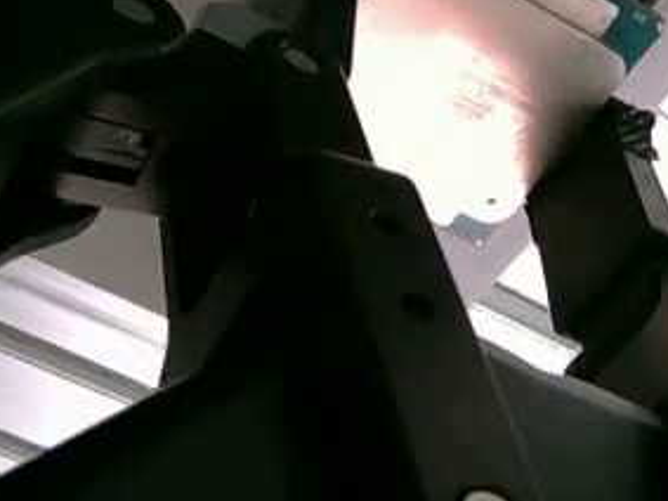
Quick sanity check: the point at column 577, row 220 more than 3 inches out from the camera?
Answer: Yes
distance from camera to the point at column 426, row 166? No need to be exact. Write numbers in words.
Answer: Six inches
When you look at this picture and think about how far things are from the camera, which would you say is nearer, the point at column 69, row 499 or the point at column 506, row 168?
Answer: The point at column 69, row 499
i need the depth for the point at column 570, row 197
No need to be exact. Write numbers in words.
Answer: Six inches
